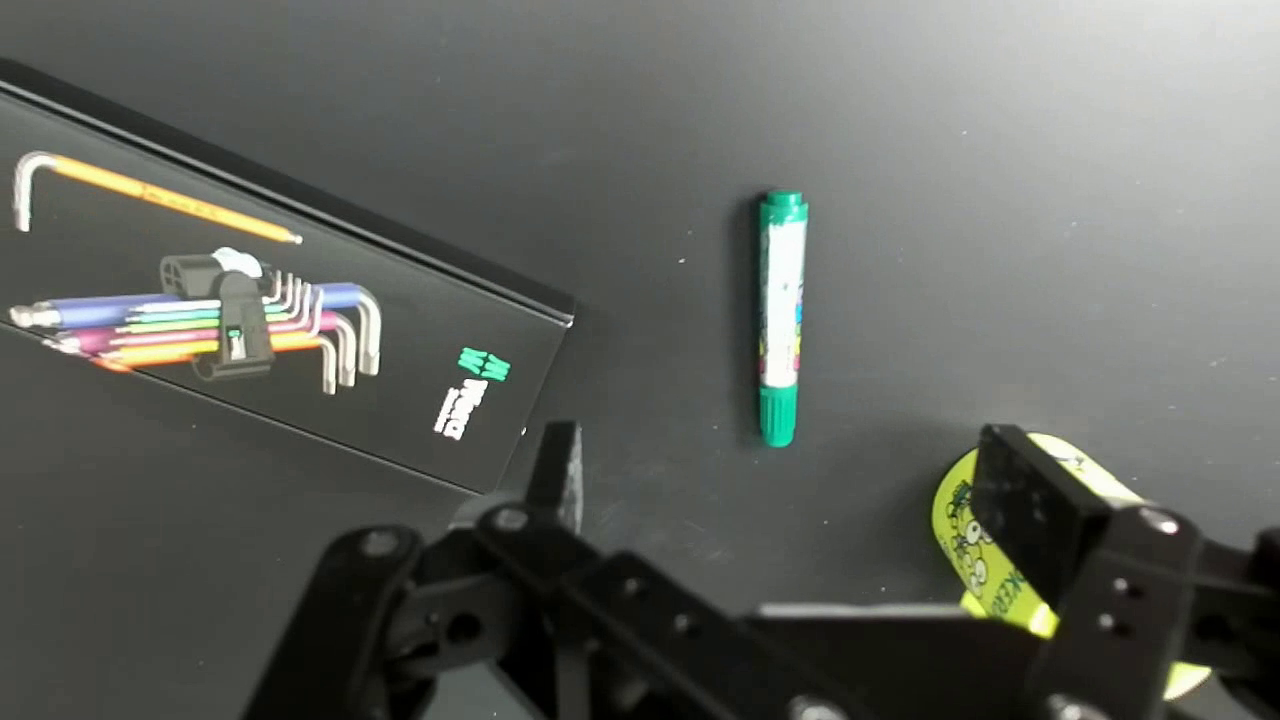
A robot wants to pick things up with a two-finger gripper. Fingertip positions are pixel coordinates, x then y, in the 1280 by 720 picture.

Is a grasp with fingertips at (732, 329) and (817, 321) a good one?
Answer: Yes

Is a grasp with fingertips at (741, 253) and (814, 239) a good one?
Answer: Yes

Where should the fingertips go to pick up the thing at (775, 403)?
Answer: [[732, 323], [818, 319]]

